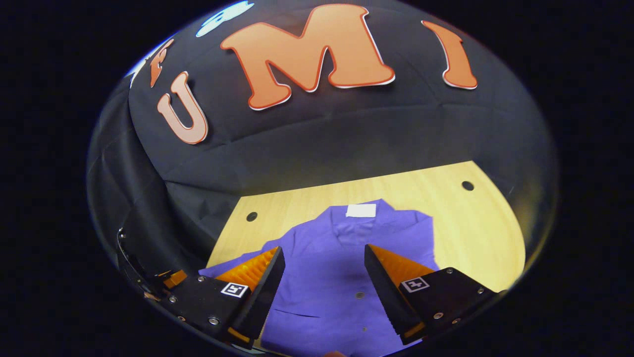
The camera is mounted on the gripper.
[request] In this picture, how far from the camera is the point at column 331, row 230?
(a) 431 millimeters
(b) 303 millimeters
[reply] a
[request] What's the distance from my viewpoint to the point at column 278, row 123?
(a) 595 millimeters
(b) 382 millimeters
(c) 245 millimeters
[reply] b
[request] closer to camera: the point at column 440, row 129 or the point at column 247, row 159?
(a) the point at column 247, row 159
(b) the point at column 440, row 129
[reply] b
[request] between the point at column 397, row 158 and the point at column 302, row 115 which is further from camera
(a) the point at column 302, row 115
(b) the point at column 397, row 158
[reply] b
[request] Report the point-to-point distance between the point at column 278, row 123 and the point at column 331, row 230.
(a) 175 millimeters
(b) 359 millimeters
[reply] b
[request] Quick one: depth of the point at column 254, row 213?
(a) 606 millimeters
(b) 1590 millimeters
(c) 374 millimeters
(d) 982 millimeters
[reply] a
